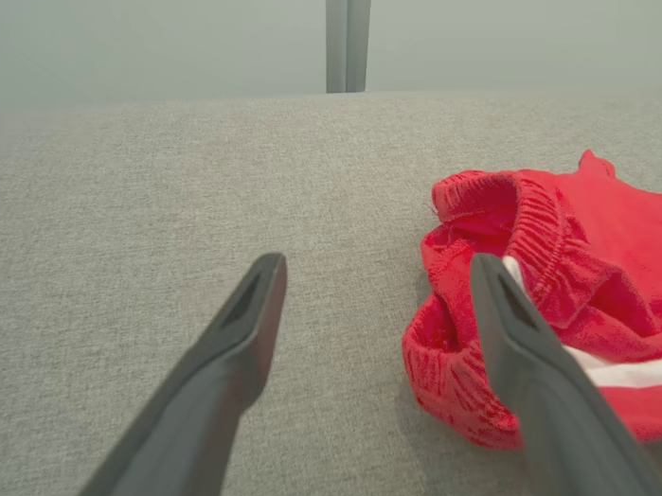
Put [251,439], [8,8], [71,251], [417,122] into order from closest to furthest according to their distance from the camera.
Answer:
[251,439] → [71,251] → [417,122] → [8,8]

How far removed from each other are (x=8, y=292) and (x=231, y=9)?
1.789ft

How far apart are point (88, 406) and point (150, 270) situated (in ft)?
0.233

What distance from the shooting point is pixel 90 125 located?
35.0 cm

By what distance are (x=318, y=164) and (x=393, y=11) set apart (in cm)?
49.8

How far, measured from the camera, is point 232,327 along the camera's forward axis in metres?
0.088

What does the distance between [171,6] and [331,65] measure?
0.240 metres

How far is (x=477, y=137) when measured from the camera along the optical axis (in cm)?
34.6

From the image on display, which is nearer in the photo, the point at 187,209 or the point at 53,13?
the point at 187,209

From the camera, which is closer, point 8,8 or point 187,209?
point 187,209

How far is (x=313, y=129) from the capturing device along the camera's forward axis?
35.2 centimetres

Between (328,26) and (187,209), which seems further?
(328,26)

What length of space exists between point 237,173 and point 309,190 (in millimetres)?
49

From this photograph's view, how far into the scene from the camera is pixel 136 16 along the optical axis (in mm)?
623

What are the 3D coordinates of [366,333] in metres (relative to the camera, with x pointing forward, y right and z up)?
(0.203, 0.016, -0.038)

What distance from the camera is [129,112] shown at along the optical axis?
37.6 cm

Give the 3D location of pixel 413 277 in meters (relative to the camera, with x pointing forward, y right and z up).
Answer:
(0.229, 0.041, -0.016)

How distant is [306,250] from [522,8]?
0.685 m

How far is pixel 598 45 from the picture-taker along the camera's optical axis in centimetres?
77.4

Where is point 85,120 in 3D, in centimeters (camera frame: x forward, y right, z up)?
(35.8, -18.3, 9.5)

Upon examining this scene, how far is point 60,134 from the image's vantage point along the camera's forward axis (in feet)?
1.108

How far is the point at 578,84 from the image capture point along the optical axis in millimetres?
818

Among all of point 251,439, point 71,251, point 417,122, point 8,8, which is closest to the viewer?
point 251,439
